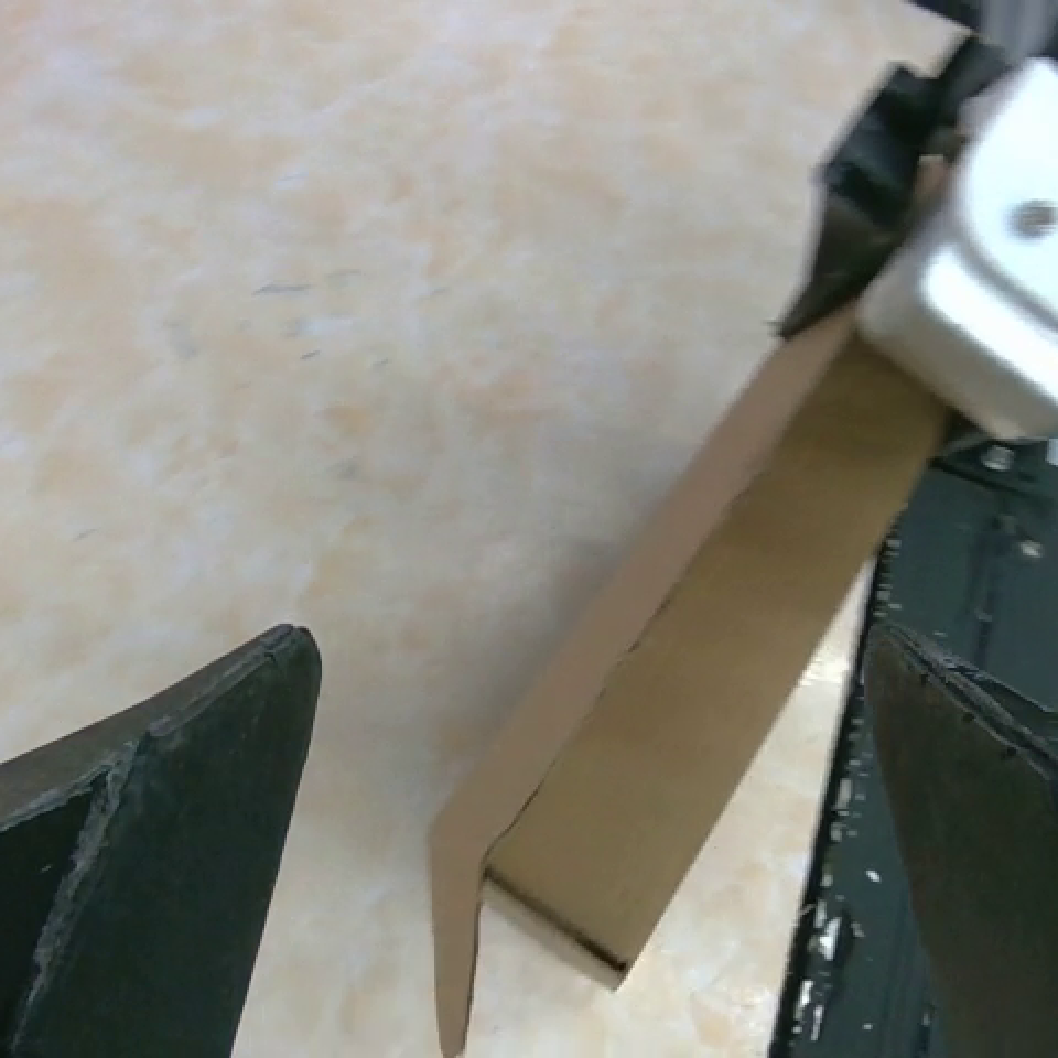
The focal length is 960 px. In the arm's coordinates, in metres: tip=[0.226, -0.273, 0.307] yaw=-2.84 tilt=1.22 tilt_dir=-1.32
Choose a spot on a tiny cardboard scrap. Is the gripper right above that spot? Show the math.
Tiny cardboard scrap: pixel (576, 821)
Going straight down, the gripper lands at: (532, 739)
Gap right in the image ≈ 0.013 m
Gap up in the image ≈ -0.019 m
Image right, in the arm's axes = (cos(yaw), sin(yaw)) = (cos(-2.84), sin(-2.84)) = (-0.955, -0.297)
Image up, in the arm's axes = (-sin(yaw), cos(yaw)) = (0.297, -0.955)
Move = gap right · image right + gap up · image up = 0.013 · (-0.955, -0.297) + (-0.019) · (0.297, -0.955) = (-0.018, 0.014) m
Target = tip + move = (0.226, -0.273) + (-0.018, 0.014) = (0.208, -0.259) m
Length of the move = √((-0.018)² + 0.014²) = 0.023 m
Lined up (within 0.02 m)? 0.023 ≥ 0.02, so no
